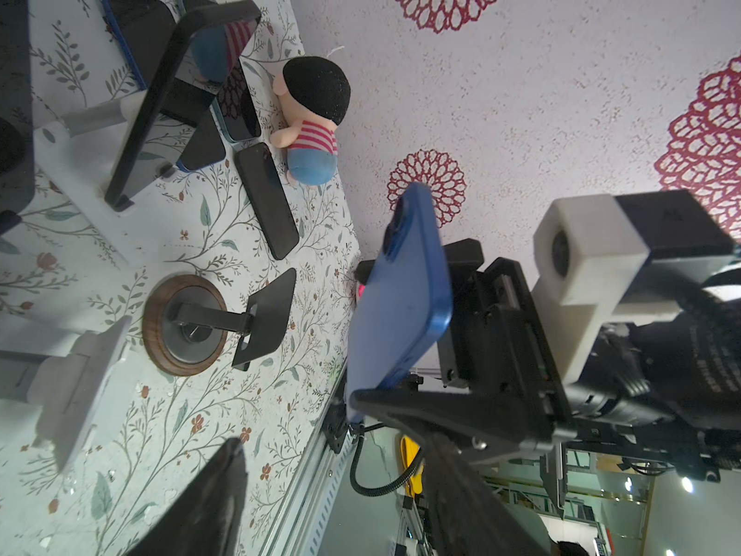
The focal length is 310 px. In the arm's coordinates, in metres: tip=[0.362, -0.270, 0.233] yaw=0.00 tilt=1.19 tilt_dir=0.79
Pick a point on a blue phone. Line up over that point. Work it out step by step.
Blue phone: pixel (401, 308)
Spot straight below the gripper: (23, 406)
Gap right in the image ≈ 0.033 m
Gap up in the image ≈ 0.045 m
Image right, in the arm's axes = (cos(yaw), sin(yaw)) = (cos(0.00), sin(0.00)) = (1.000, 0.000)
Image up, in the arm's axes = (-sin(yaw), cos(yaw)) = (0.000, 1.000)
Move = gap right * image right + gap up * image up = 0.033 * (1.000, 0.000) + 0.045 * (0.000, 1.000) = (0.033, 0.045) m
Target = tip + move = (0.362, -0.270) + (0.033, 0.045) = (0.395, -0.225) m
Length of the move = sqrt(0.033^2 + 0.045^2) = 0.056 m
Lined up already (within 0.02 m)? 0.056 >= 0.02, so no
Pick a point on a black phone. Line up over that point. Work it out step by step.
Black phone: pixel (267, 201)
Spot straight below the gripper: (23, 406)
Gap right in the image ≈ 0.211 m
Gap up in the image ≈ 0.229 m
Image right, in the arm's axes = (cos(yaw), sin(yaw)) = (cos(0.00), sin(0.00)) = (1.000, 0.000)
Image up, in the arm's axes = (-sin(yaw), cos(yaw)) = (0.000, 1.000)
Move = gap right * image right + gap up * image up = 0.211 * (1.000, 0.000) + 0.229 * (0.000, 1.000) = (0.211, 0.229) m
Target = tip + move = (0.362, -0.270) + (0.211, 0.229) = (0.573, -0.041) m
Length of the move = sqrt(0.211^2 + 0.229^2) = 0.311 m
Lined up already (within 0.02 m)? 0.311 >= 0.02, so no
